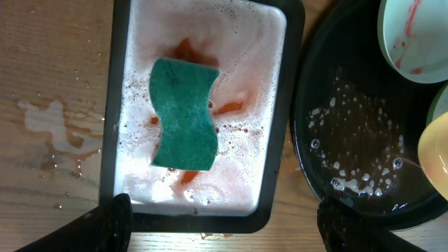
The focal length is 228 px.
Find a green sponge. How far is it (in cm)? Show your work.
Pixel: (183, 115)
Endpoints: (182, 169), (184, 61)
Size in pixels = √((184 − 182)² + (169 − 61)²) = 108 px
Real size ≈ 11.6 cm
Distance from the camera = focal length × real size ÷ size in pixels = 228 × 11.6 ÷ 108 = 24.5 cm
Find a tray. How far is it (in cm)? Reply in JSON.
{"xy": [267, 168], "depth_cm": 28.5}
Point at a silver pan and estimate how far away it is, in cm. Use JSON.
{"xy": [294, 70], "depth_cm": 27.8}
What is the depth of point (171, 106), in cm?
23.8
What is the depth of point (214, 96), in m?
0.267
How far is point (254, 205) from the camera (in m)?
0.290
